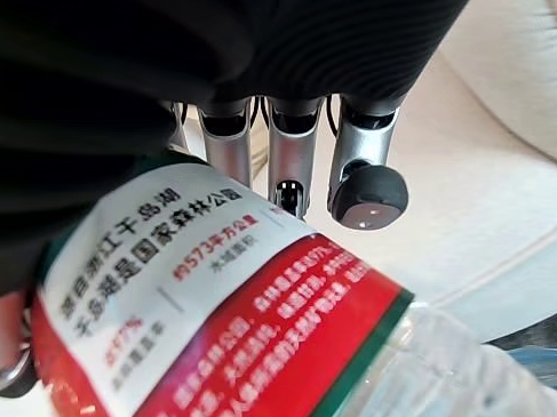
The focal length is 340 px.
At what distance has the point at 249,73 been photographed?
7.1 centimetres

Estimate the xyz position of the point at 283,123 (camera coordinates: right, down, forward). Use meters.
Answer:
(0.001, -0.028, 0.114)

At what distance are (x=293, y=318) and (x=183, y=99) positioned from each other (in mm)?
42

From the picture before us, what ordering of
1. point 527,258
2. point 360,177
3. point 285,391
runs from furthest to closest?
point 527,258, point 360,177, point 285,391

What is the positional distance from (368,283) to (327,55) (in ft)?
0.147

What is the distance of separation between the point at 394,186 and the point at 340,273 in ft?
0.220

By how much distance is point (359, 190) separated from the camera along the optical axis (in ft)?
0.393

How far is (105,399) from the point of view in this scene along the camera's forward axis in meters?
0.056

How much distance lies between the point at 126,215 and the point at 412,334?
0.061 meters

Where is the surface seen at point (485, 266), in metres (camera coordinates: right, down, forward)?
(0.186, 0.053, 0.315)

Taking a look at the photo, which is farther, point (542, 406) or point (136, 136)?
point (542, 406)

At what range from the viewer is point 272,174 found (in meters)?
0.134

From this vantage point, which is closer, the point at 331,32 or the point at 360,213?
the point at 331,32

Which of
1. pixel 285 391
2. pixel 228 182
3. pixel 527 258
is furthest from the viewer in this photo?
pixel 527 258

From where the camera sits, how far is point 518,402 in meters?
0.100

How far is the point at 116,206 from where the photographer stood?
0.224 feet

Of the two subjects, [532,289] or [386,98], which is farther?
[532,289]

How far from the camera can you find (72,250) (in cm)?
6.6

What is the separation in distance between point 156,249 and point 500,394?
100mm

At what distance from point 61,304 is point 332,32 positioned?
0.072 metres

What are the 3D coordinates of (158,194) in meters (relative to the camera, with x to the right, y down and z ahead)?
(-0.025, -0.003, 0.071)

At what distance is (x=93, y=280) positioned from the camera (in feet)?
0.213

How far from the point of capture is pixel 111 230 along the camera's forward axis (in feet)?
0.221
